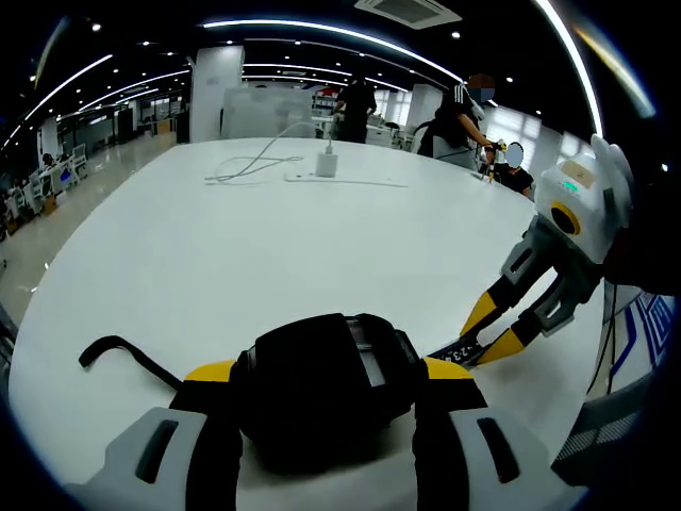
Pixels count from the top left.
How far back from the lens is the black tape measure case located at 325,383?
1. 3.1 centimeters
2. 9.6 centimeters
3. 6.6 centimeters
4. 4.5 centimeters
3
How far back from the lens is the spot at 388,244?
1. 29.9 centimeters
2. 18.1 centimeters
1
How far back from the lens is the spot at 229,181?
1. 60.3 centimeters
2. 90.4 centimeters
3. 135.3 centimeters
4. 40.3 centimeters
4
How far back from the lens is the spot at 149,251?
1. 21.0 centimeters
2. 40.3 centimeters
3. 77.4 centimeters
1
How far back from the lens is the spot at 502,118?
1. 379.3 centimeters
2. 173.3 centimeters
1
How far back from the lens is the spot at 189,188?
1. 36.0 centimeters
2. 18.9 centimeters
1
